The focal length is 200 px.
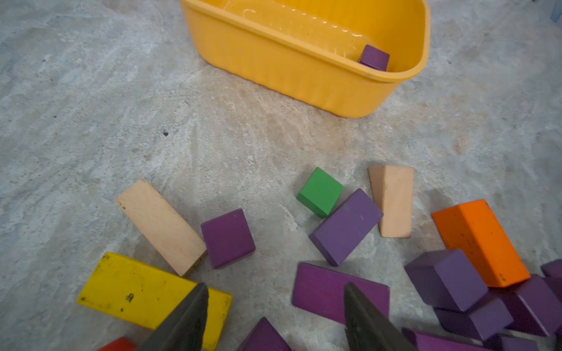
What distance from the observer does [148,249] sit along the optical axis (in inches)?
5.82

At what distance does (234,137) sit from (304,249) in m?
0.117

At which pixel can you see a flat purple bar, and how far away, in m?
[323, 291], 0.142 m

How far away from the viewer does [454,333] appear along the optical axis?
0.472 feet

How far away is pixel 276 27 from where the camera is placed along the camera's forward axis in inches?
10.11

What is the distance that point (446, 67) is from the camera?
27.8 cm

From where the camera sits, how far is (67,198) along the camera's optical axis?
0.506ft

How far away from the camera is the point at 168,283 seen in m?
0.128

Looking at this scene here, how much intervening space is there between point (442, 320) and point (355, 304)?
0.423 feet

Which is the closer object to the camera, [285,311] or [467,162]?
[285,311]

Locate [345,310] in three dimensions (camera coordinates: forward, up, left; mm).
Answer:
(93, -59, -32)

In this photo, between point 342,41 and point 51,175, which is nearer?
point 51,175

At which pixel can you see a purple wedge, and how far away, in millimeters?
[264, 334], 130 millimeters

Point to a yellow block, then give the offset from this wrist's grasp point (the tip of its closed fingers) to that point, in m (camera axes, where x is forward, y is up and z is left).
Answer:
[137, 288], offset (0.030, -0.016, 0.089)

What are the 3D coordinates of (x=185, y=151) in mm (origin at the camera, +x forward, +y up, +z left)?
(181, 23, 84)

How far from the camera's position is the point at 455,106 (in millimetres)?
249

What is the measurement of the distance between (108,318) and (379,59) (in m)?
0.318

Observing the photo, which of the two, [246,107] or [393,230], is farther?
[246,107]

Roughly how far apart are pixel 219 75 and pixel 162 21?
0.354 ft

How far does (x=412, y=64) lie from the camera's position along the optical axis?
0.186 meters
